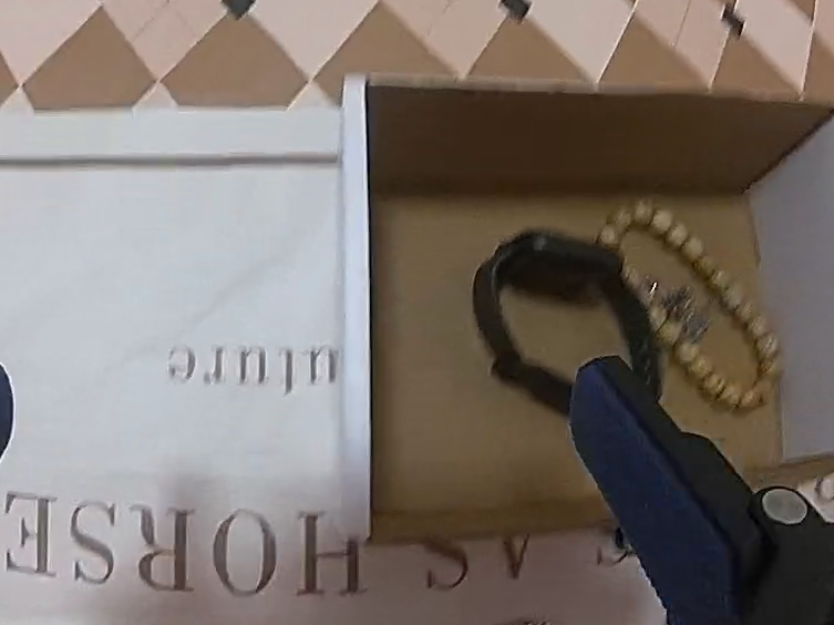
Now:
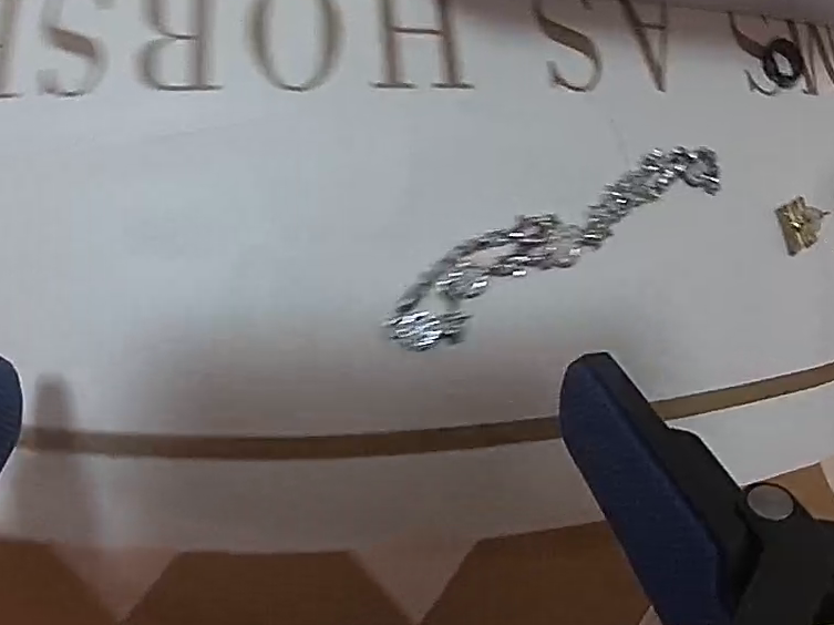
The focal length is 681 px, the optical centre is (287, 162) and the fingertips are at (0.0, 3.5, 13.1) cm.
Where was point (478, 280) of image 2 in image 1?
out of view
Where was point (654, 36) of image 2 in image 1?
[518, 539]
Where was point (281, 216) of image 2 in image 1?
out of view
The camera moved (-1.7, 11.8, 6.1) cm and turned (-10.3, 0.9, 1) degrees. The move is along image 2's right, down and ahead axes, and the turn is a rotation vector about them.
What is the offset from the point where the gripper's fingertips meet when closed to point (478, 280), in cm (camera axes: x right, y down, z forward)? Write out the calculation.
Same point in image 1: out of view, so can't triangulate
Depth by eye ≈ 13.4 cm
Right of the camera ≈ 3.9 cm
Down from the camera ≈ 2.4 cm
Offset = (right, down, depth) - fingertips = (3.9, 2.4, 13.4) - (0.0, 3.5, 13.1) = (3.9, -1.1, 0.3) cm
Between the fingers? maybe
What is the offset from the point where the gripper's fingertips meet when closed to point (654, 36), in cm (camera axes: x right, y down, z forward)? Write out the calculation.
Same point in image 1: (518, 539)
Lens distortion: too large to triangulate
Depth by eye ≈ 15.0 cm
Right of the camera ≈ 9.1 cm
Down from the camera ≈ -3.1 cm
Offset = (right, down, depth) - fingertips = (9.1, -3.1, 15.0) - (0.0, 3.5, 13.1) = (9.1, -6.6, 1.9) cm
Between the fingers? no
